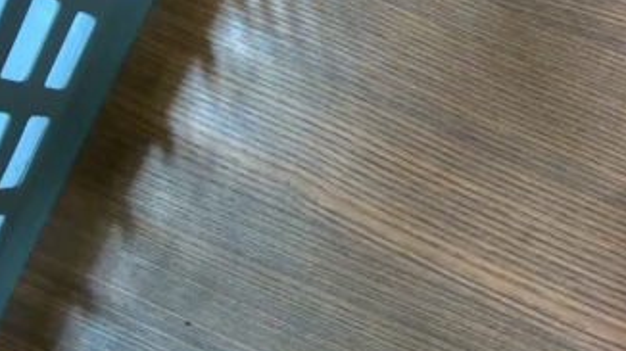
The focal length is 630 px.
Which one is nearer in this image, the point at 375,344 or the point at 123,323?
the point at 375,344

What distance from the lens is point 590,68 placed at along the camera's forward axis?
0.219 meters

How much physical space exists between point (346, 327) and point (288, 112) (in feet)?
0.280

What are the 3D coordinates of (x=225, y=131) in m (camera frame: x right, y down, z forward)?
(-0.034, -0.018, 0.250)

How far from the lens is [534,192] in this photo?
0.729ft

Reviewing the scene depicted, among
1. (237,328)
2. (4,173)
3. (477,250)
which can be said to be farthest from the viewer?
(237,328)

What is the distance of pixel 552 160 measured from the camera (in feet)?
0.725

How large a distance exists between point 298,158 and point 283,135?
0.036 ft

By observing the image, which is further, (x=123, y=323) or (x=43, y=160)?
(x=123, y=323)

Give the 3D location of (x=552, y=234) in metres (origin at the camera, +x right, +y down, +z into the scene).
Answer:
(0.087, 0.022, 0.220)

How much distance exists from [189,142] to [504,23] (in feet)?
0.427

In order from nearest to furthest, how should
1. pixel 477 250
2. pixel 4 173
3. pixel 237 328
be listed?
pixel 4 173 < pixel 477 250 < pixel 237 328

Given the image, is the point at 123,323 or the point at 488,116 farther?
the point at 123,323

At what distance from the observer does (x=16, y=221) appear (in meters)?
0.230

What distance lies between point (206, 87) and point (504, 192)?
0.403 feet

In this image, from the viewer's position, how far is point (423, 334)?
9.05 inches

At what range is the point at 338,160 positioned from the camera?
0.784ft

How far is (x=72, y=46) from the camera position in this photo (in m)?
0.206

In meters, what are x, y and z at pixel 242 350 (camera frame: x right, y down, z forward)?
(-0.027, 0.068, 0.246)

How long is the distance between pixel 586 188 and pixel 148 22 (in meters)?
0.183

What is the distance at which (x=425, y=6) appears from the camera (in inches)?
9.18

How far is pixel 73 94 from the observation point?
0.227 m
